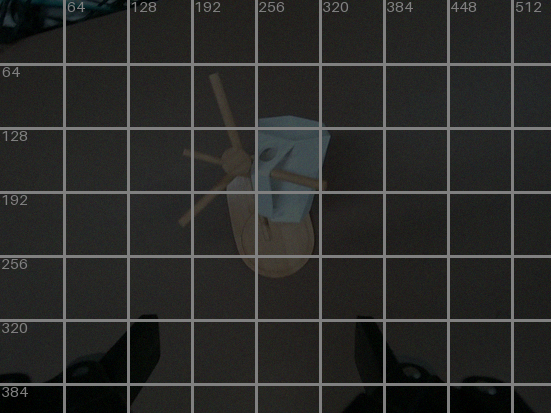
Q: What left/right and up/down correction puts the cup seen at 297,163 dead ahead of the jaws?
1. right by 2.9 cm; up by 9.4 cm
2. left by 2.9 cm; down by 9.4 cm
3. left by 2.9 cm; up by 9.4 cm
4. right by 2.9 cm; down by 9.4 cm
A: 1. right by 2.9 cm; up by 9.4 cm
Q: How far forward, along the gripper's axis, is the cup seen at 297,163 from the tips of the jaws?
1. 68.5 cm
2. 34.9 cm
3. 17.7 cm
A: 3. 17.7 cm
